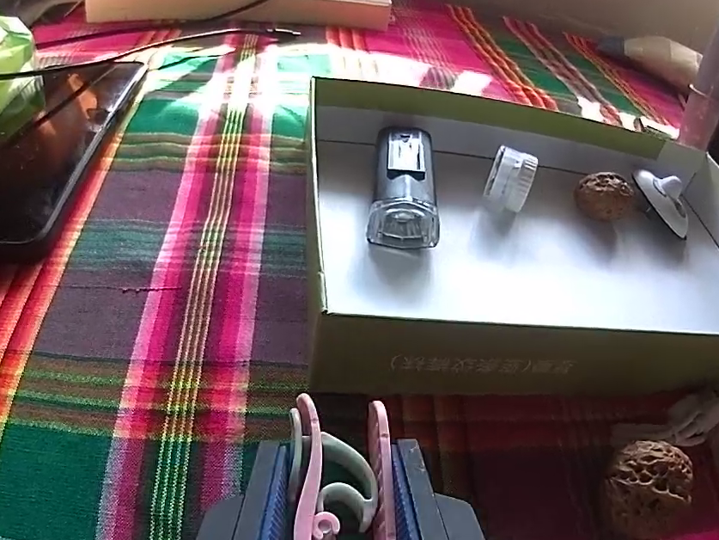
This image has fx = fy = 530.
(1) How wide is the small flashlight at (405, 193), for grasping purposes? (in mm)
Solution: 23 mm
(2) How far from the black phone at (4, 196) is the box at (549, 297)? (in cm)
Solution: 23 cm
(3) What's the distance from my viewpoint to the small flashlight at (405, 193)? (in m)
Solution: 0.19 m
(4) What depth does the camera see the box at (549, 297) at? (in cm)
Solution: 20 cm
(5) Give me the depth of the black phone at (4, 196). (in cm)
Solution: 19 cm
